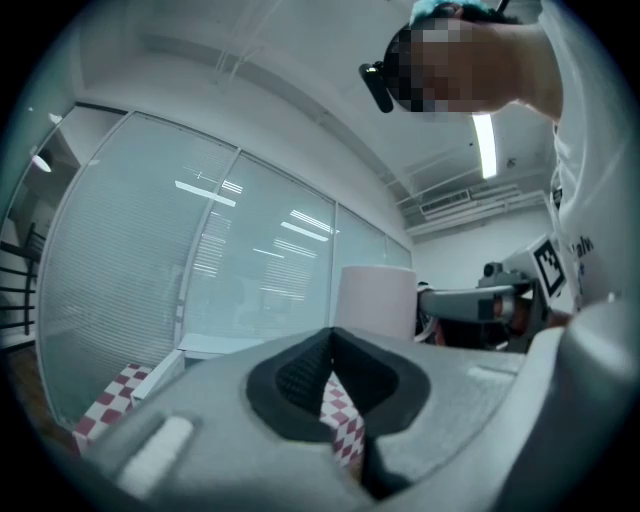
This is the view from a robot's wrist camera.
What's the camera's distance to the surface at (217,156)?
1.00 meters.
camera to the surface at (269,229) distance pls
1.25 meters.
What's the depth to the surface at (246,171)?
1.18 meters.
